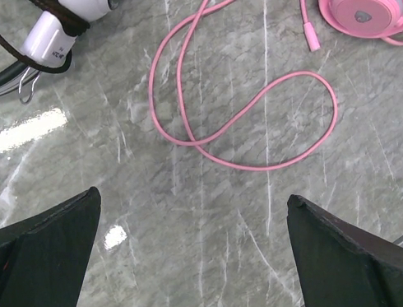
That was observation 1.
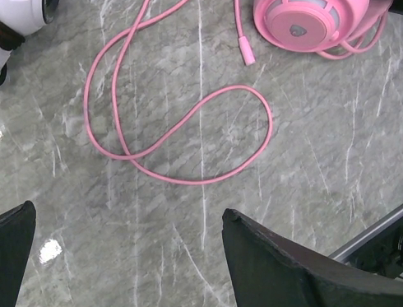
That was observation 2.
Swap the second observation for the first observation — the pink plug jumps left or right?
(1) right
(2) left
(1)

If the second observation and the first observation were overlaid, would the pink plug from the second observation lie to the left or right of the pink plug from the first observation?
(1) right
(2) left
(2)

